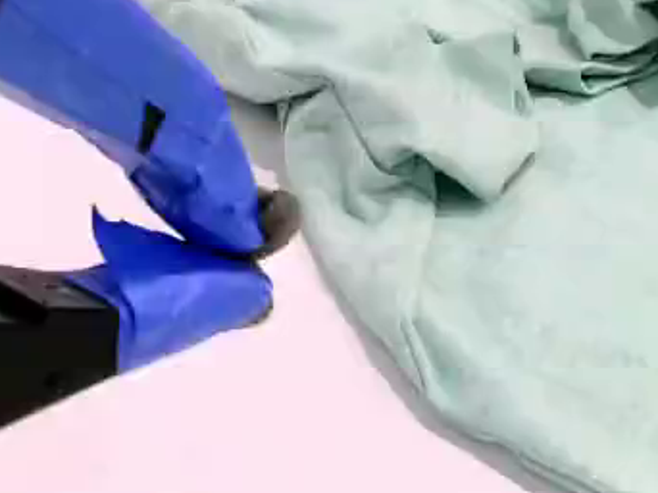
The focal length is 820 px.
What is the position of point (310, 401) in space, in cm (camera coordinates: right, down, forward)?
(-0.5, 4.5, 21.3)

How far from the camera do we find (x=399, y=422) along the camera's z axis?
0.684 ft

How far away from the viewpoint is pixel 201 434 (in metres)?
0.204

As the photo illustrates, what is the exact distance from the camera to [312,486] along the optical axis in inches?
7.51

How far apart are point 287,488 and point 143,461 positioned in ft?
0.117

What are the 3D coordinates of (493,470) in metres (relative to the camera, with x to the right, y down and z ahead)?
(0.040, 0.060, 0.196)

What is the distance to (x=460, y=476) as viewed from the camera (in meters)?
0.195

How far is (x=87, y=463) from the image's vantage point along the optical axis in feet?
0.641

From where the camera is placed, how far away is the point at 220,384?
8.57 inches

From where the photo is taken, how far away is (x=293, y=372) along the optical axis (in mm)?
222

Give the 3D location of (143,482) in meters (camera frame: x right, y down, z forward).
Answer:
(-0.043, 0.061, 0.191)

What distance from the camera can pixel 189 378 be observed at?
21.8 cm

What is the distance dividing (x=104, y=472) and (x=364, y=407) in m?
0.066

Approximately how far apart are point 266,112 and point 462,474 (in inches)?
6.92

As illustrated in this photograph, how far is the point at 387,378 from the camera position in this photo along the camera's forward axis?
8.70 inches
